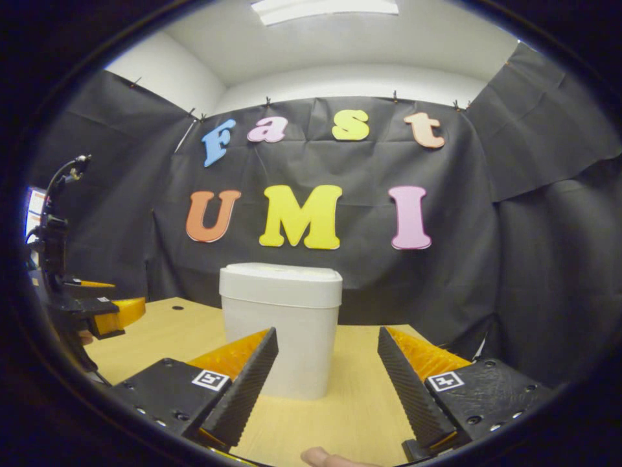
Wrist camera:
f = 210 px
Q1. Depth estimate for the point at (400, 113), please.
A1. 869 millimeters.

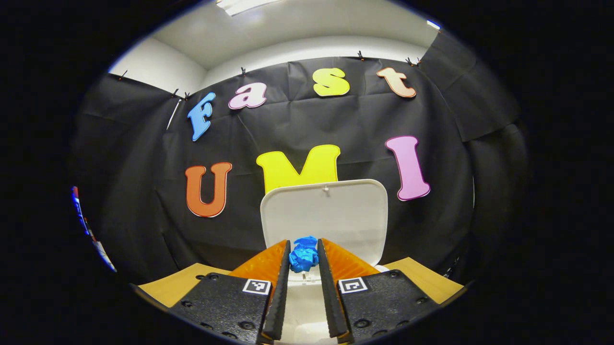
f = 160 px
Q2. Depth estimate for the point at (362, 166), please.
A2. 548 millimeters.

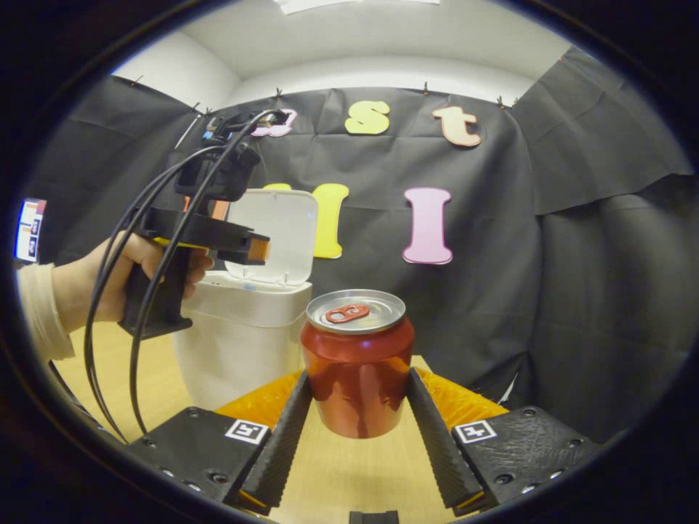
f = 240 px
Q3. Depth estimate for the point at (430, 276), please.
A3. 734 millimeters.

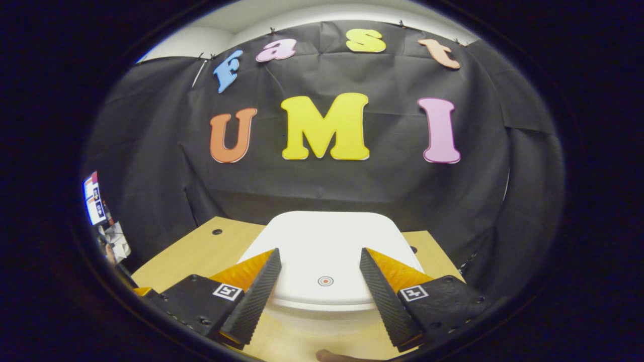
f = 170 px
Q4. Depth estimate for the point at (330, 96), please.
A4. 543 millimeters.

